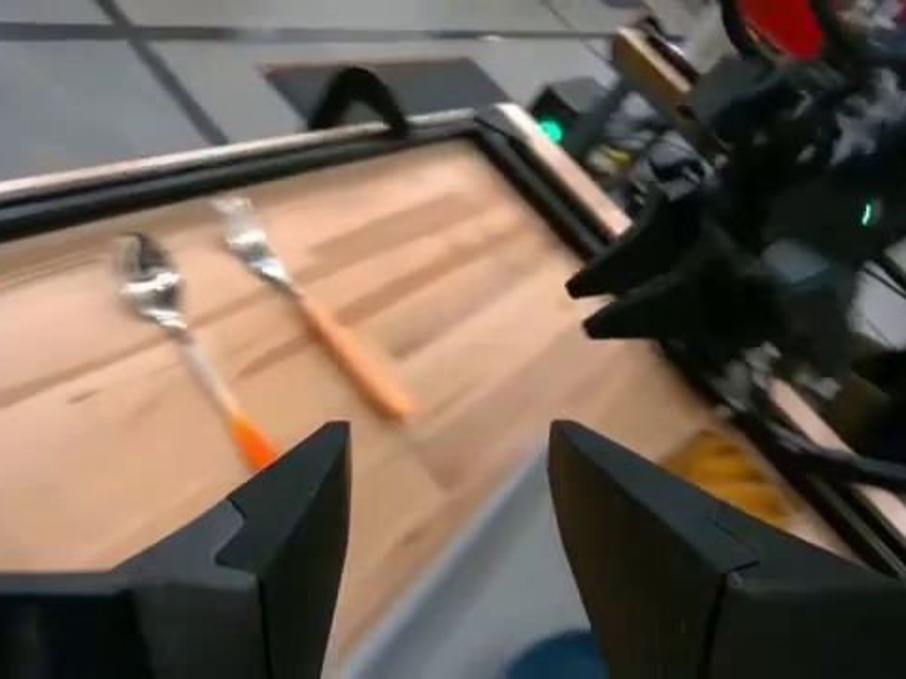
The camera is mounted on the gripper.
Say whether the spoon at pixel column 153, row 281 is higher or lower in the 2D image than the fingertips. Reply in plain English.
The spoon at pixel column 153, row 281 is higher in the 2D image.
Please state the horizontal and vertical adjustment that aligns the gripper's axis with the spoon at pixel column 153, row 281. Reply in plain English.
Aligning the claw with the spoon at pixel column 153, row 281 in the tool frame takes 162 mm to the left and 35 mm down.
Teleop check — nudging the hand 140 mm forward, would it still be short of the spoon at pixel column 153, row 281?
yes
